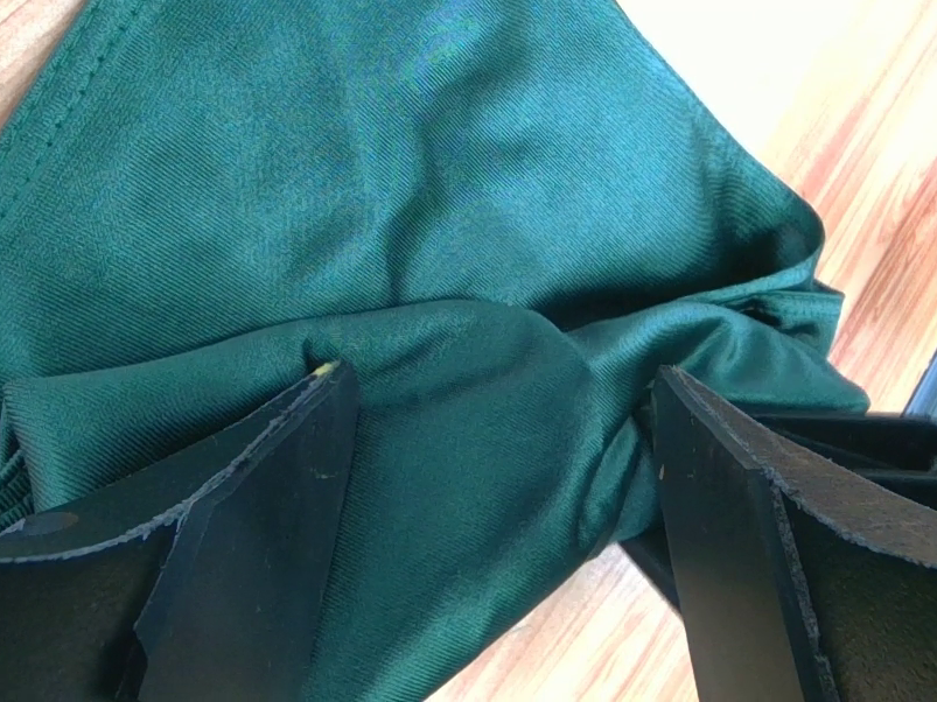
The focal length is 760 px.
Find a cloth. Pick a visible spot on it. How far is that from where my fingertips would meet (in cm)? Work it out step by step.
Where the fingertips would meet: at (500, 386), depth ≈ 14.9 cm
Cloth: at (356, 155), depth ≈ 15.4 cm
Forward = object depth − fingertip depth = 15.4 − 14.9 = 0.5 cm
Right of the fingertips ≈ -2.9 cm
Down from the fingertips ≈ -4.6 cm
Straight-line distance = √(forward² + right² + down²) = √(0.5² + (-2.9)² + (-4.6)²) = 5.5 cm
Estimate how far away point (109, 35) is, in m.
0.12
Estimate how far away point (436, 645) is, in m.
0.16
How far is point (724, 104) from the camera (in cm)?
21.8
